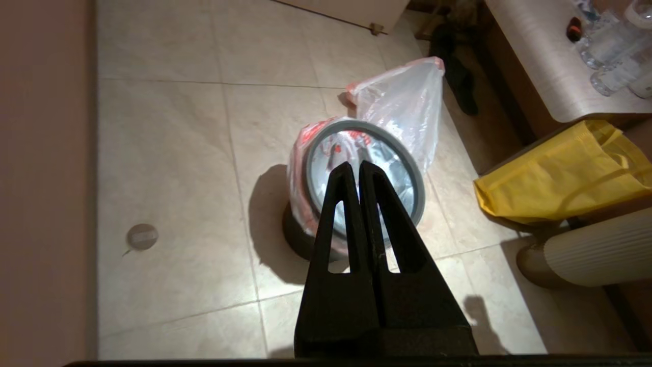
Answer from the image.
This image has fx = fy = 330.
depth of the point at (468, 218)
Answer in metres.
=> 1.045 m.
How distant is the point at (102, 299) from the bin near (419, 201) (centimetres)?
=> 64.0 cm.
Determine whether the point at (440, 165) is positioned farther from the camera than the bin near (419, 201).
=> Yes.
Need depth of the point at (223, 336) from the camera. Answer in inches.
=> 26.7 in.
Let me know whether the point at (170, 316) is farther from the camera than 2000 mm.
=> No.
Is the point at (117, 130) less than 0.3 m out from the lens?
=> No.
